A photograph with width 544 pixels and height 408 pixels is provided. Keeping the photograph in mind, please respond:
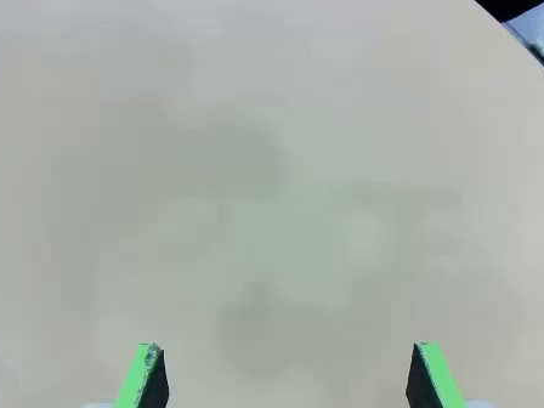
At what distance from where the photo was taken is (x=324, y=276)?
267 mm

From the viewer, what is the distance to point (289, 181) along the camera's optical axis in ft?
0.90

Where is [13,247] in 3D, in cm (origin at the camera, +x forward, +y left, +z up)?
(24.0, 16.1, -2.5)

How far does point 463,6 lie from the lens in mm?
324

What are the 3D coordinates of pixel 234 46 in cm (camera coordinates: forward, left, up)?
(28.4, 2.5, 10.6)

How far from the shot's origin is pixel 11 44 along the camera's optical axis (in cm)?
26.0

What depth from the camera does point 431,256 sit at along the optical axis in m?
0.28

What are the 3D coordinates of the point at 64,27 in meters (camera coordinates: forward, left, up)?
(0.268, 0.145, 0.126)

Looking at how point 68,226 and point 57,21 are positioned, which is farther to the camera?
point 57,21

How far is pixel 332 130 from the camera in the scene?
0.28 metres

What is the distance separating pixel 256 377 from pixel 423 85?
232 millimetres

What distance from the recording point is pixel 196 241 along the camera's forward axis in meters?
0.26

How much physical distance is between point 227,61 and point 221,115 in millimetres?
40

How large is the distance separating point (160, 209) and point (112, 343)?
8.6cm

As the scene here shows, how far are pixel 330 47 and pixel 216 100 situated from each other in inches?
3.55

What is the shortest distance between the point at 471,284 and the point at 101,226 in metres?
0.25

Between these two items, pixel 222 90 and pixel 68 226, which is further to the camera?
pixel 222 90

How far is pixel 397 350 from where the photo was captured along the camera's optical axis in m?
0.27

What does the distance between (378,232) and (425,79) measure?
0.12 m

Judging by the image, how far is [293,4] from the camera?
297mm
